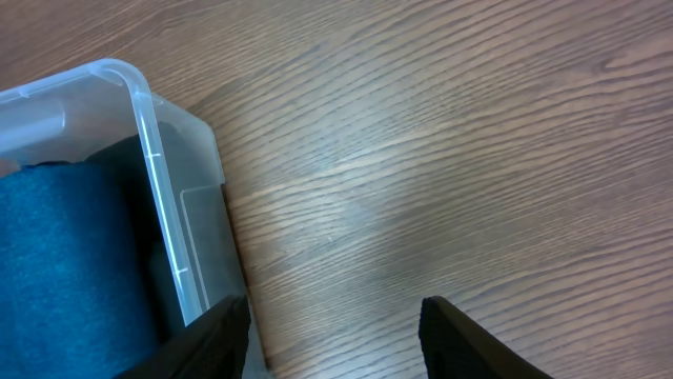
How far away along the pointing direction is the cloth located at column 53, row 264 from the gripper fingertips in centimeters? 11.7
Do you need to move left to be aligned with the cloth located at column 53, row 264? yes
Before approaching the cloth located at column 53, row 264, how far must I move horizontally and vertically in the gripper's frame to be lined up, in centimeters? left: 19.4, down: 7.4
